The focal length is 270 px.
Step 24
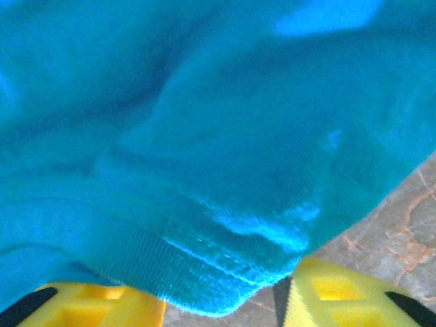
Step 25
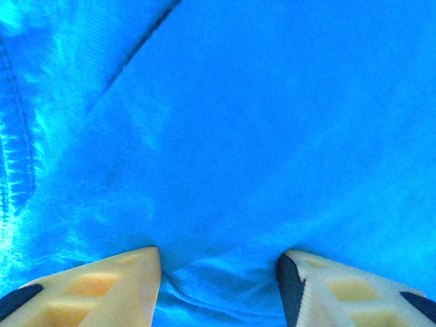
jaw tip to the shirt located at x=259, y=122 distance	0.052 m
